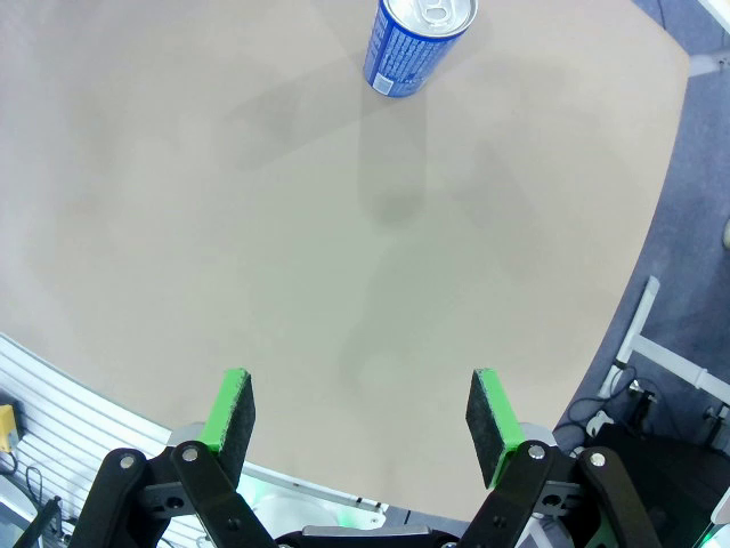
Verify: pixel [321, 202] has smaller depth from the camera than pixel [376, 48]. no
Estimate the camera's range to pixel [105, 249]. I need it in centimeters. 32.2cm
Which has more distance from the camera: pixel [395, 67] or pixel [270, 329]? pixel [270, 329]
